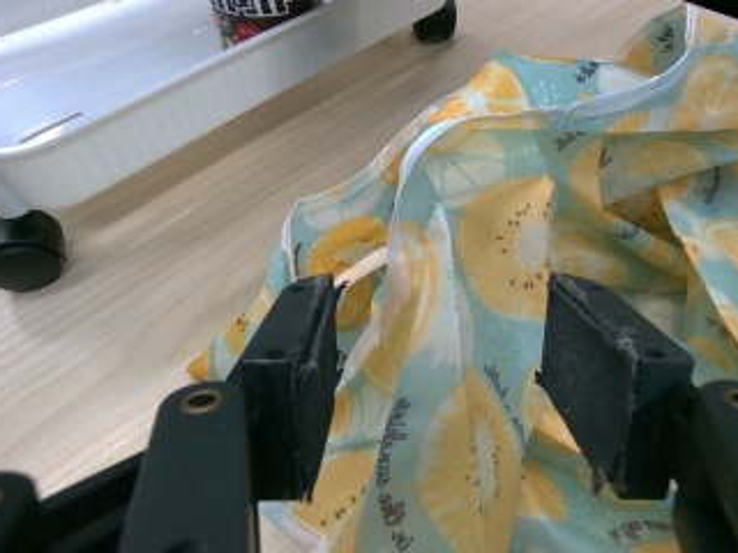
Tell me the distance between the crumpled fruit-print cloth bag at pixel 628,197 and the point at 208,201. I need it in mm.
224mm
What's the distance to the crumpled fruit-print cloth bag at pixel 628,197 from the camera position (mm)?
213mm
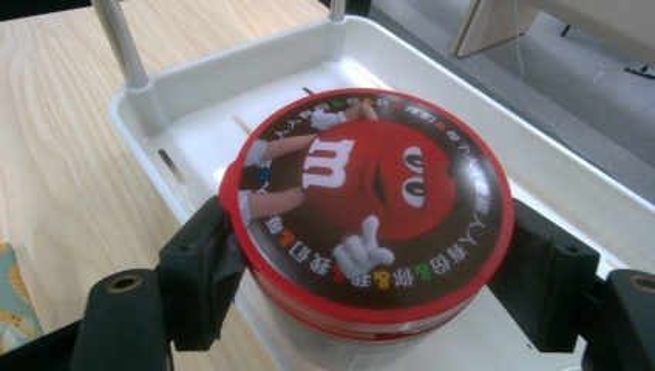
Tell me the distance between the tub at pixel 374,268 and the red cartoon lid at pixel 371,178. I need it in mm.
22mm
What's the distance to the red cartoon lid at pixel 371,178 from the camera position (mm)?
80mm
